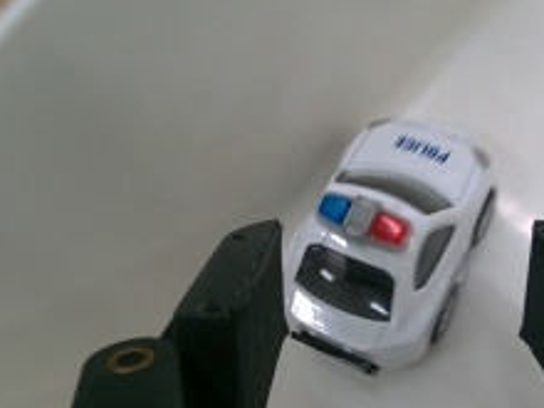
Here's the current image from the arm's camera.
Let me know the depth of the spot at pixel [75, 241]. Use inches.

4.6 in.

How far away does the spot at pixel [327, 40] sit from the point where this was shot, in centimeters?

Approximately 12.8 cm.

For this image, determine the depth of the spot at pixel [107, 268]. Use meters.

Its depth is about 0.126 m.

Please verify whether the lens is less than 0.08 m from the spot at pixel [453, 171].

No.

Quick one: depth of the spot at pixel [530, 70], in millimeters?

Roughly 148 mm from the viewpoint.

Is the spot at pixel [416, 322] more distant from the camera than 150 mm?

No.

